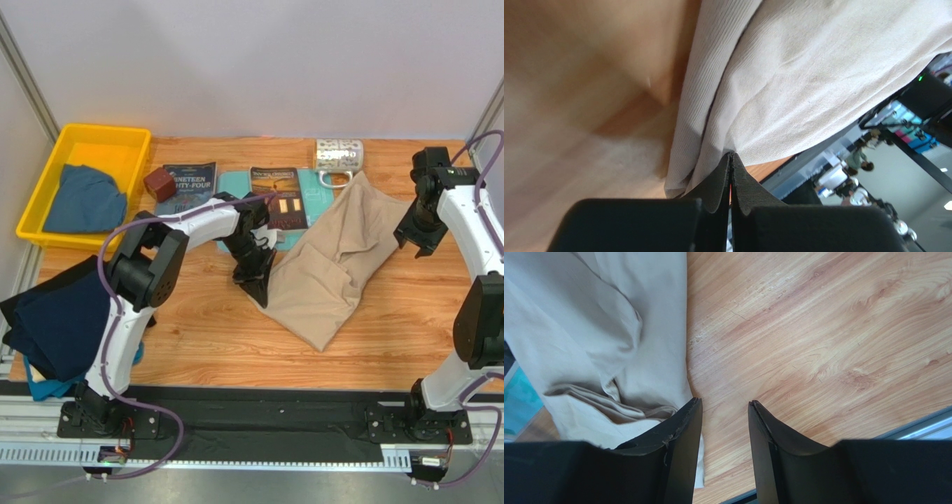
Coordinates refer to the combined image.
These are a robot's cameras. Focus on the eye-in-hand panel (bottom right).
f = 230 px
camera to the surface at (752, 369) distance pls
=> 10.8 in
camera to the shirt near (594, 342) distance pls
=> 9.3 in
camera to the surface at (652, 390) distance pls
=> 10.9 in
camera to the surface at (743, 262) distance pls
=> 8.5 in
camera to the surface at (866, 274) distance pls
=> 8.6 in
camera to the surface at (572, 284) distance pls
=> 8.5 in
